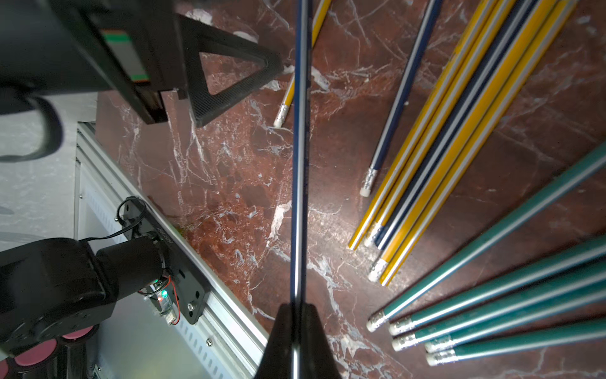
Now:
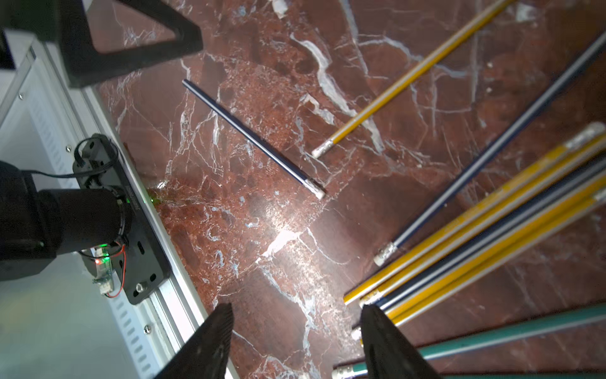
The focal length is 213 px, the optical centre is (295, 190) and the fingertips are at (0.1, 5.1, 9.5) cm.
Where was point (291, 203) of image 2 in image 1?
[274, 178]
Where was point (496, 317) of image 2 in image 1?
[514, 193]
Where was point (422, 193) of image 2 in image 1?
[380, 105]
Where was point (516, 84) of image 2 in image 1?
out of view
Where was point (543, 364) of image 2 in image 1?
[596, 223]
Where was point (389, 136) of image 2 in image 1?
[329, 69]
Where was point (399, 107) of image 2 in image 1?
[326, 38]
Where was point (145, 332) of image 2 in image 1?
[208, 345]
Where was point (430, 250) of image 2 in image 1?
[409, 156]
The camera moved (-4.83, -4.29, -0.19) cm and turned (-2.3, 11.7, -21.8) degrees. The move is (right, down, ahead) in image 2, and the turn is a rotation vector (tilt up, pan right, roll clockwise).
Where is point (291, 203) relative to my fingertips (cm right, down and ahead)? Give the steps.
Same point in image 1: (274, 178)
Lens distortion: small
Without the rotation = (274, 178) rotated by (2.3, -11.7, 21.8) degrees = (237, 153)
Shift in x = 237 − 291 = -54 px
Pixels from centre = 237 − 295 = -58 px
Depth = (focal length × move right − pixels from centre × move ahead) ÷ shift = (213 × (-4.83) − (-58) × (-0.19)) ÷ (-54) = (-1028.79 − 11.02) ÷ (-54) = -1039.81 ÷ (-54) = 19.3 cm
Right of the camera = (x − centre x) × depth ÷ focal length = (291 − 295) × 19.3 ÷ 213 = -0.4 cm
Down from the camera = (y − centre y) × depth ÷ focal length = (203 − 190) × 19.3 ÷ 213 = 1.2 cm
From the fingertips = (right, down, depth) − fingertips = (-0.4, 1.2, 19.3) − (0.1, 5.1, 9.5) = (-0.5, -3.9, 9.8) cm
Would the fingertips close on that exact spot? no
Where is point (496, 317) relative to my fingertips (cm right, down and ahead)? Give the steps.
Same point in image 1: (514, 193)
Lens distortion: small, but non-square pixels can throw off triangulation
Estimated depth ≈ 14.4 cm
Right of the camera ≈ 13.7 cm
Down from the camera ≈ 8.0 cm
From the fingertips = (right, down, depth) − fingertips = (13.7, 8.0, 14.4) − (0.1, 5.1, 9.5) = (13.6, 2.9, 4.9) cm
Would the fingertips close on that exact spot? no
